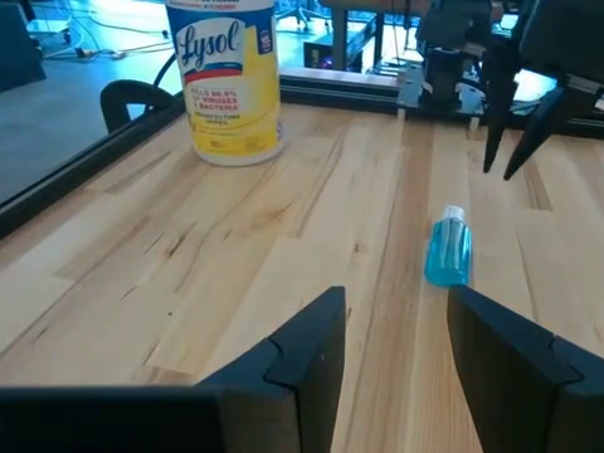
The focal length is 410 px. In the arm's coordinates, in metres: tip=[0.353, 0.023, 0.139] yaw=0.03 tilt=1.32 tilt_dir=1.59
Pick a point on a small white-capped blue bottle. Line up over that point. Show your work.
Small white-capped blue bottle: pixel (449, 246)
Going straight down, the gripper lands: below the image
Offset right in the image ≈ 0.067 m
Offset up in the image ≈ 0.195 m
Image right, in the arm's axes = (cos(yaw), sin(yaw)) = (cos(0.03), sin(0.03)) = (1.000, 0.030)
Image up, in the arm's axes = (-sin(yaw), cos(yaw)) = (-0.030, 1.000)
Move = offset right × image right + offset up × image up = 0.067 × (1.000, 0.030) + 0.195 × (-0.030, 1.000) = (0.061, 0.197) m
Goal = tip + move = (0.353, 0.023) + (0.061, 0.197) = (0.414, 0.220) m
Distance to move = √(0.061² + 0.197²) = 0.206 m
Lined up already (within 0.02 m)? 0.206 ≥ 0.02, so no
